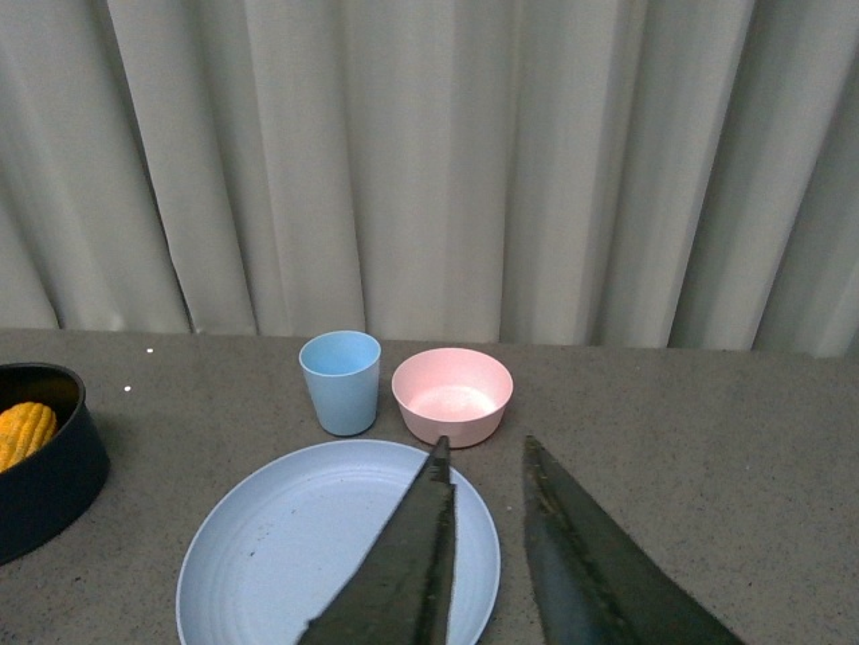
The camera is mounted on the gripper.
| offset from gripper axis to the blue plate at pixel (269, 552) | 13.0cm left, 27.8cm down. |
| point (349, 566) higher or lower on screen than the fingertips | Lower. |
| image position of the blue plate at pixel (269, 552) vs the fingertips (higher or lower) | Lower. |
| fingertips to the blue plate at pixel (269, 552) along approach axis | 18.7cm. |
